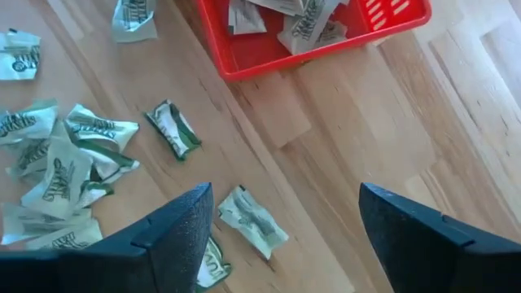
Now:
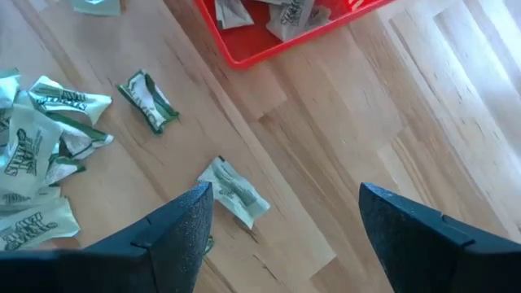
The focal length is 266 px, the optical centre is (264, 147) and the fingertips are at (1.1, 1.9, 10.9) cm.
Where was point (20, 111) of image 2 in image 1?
[56, 143]
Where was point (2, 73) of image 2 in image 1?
[42, 105]
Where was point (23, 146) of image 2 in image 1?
[58, 174]
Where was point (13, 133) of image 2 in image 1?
[50, 161]
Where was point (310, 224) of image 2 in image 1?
[329, 256]
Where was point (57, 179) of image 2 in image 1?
[88, 203]
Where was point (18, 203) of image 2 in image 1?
[54, 223]
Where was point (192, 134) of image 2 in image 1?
[214, 162]
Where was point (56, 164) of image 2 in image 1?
[87, 191]
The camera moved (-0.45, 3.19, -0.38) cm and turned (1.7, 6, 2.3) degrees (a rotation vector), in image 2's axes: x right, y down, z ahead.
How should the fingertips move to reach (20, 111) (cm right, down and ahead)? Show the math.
Same point in image 1: (56, 143)
Lens distortion: small
Without the rotation = (56, 143) rotated by (-1.7, -6, -2.3) degrees = (7, 161)
Disparity in y = 161 - 111 = 50 px
Pixels from centre = 161 - 147 = 14 px
Depth = (focal length · move down - pixels from centre · move ahead) / disparity = (266 · 3.19 - 14 · (-0.38)) / 50 = (848.54 - (-5.32)) / 50 = 853.86 / 50 = 17.1 cm
Right of the camera ≈ -15.9 cm
Down from the camera ≈ -2.3 cm
From the fingertips = (right, down, depth) - fingertips = (-15.9, -2.3, 17.1) - (1.1, 1.9, 10.9) = (-17.0, -4.2, 6.2) cm
Between the fingers? no
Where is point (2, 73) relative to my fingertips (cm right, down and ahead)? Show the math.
Same point in image 1: (42, 105)
Lens distortion: small
Without the rotation = (42, 105) rotated by (-1.7, -6, -2.3) degrees = (-10, 120)
Disparity in y = 120 - 73 = 47 px
Pixels from centre = 120 - 147 = -27 px
Depth = (focal length · move down - pixels from centre · move ahead) / disparity = (266 · 3.19 - (-27) · (-0.38)) / 47 = (848.54 - 10.26) / 47 = 838.28 / 47 = 17.8 cm
Right of the camera ≈ -17.7 cm
Down from the camera ≈ -5.0 cm
From the fingertips = (right, down, depth) - fingertips = (-17.7, -5.0, 17.8) - (1.1, 1.9, 10.9) = (-18.8, -6.9, 6.9) cm
Between the fingers? no
